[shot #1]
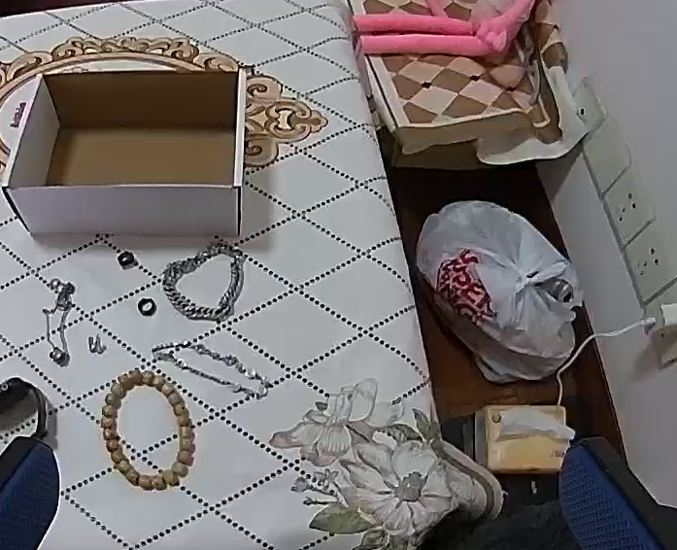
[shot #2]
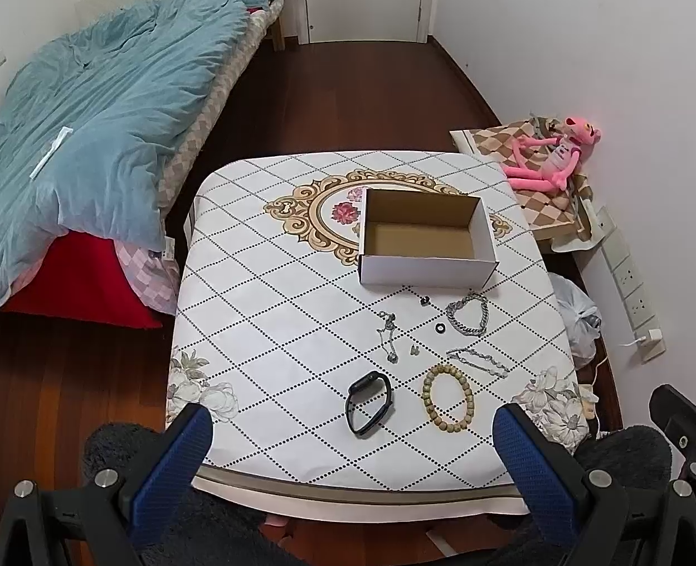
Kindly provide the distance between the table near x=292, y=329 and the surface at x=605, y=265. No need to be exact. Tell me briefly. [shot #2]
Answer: Looks like 887 mm.
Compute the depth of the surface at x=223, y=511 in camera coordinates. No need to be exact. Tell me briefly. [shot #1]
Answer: Looks like 382 mm.
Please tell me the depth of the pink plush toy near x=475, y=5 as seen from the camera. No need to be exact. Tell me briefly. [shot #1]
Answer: Around 923 mm.
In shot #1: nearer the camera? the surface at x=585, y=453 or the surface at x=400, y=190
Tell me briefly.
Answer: The surface at x=585, y=453 sits closer.
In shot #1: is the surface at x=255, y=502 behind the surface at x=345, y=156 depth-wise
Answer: no
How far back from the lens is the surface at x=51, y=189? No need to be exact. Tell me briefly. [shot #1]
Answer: I'd say 398 mm.
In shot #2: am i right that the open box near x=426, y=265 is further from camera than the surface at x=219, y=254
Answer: no
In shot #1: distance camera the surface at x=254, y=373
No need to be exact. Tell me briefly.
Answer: Roughly 429 mm.
